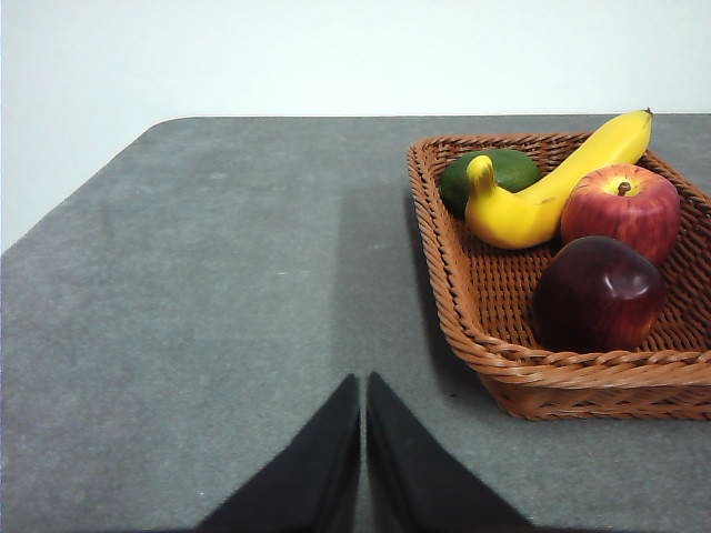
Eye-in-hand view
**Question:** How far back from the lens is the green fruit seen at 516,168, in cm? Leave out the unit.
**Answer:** 39.6

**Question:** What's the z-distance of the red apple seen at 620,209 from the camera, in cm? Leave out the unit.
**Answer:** 30.7

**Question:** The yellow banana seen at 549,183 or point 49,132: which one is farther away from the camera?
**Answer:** point 49,132

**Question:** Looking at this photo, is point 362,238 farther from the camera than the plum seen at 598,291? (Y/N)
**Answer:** Y.

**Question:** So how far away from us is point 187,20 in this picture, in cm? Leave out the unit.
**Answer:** 63.0

